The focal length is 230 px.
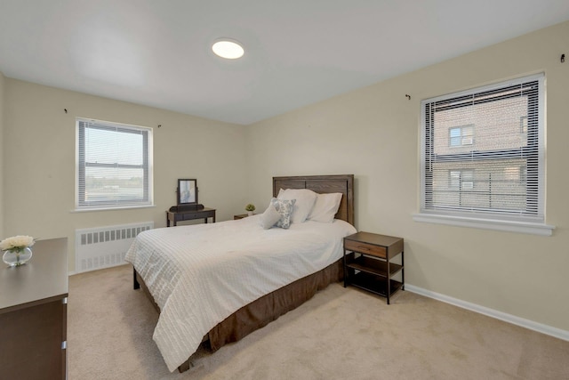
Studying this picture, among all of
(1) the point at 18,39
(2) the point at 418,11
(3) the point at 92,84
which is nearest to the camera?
(2) the point at 418,11

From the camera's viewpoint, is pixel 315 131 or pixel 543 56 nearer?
pixel 543 56

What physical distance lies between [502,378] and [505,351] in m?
0.34

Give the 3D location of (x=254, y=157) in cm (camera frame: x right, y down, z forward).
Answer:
(-62, -69, 487)

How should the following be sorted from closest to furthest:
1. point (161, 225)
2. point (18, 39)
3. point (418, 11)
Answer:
1. point (418, 11)
2. point (18, 39)
3. point (161, 225)

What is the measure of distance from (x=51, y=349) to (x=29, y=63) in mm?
2893

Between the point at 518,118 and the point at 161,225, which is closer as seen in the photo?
the point at 518,118

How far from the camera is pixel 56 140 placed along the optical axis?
3.02 metres

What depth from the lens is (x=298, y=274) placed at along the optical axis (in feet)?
7.38

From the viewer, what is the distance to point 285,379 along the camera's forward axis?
1467 mm

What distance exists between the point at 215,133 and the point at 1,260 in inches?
138

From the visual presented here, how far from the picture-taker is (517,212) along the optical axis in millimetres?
2068

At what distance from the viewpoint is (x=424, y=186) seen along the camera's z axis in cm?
258

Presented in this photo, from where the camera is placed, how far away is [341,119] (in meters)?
3.27

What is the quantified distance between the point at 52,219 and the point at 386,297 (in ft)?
13.7

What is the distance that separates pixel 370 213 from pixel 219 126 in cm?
331

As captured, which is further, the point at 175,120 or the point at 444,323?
the point at 175,120

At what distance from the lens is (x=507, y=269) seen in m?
2.07

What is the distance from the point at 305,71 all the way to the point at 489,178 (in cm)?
212

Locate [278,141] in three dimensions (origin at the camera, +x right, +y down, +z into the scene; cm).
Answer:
(-11, -88, 429)

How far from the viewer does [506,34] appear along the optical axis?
1.95 metres

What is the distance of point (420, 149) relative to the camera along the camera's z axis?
2559mm

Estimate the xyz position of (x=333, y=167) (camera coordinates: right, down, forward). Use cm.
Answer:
(71, -32, 338)
